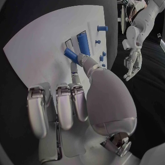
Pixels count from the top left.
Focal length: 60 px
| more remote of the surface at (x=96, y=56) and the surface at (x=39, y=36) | the surface at (x=96, y=56) |
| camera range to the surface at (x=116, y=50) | 0.625m |
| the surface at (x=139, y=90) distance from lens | 0.614m |
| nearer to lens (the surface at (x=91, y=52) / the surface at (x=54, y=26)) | the surface at (x=54, y=26) |
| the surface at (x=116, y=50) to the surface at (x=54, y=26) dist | 0.738m |
